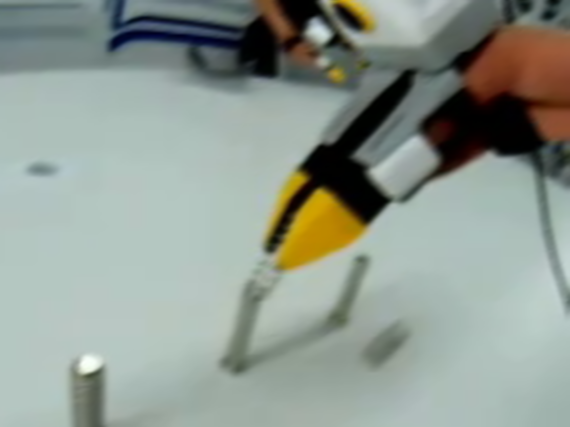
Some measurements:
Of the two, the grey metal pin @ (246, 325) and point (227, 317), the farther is point (227, 317).
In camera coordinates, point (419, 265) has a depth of 502 mm.
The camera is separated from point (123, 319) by 299 mm.
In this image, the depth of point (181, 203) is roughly 481 mm.
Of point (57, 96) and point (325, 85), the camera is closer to point (57, 96).
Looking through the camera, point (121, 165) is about 535 mm away.
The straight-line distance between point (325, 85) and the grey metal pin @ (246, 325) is 1483 mm.
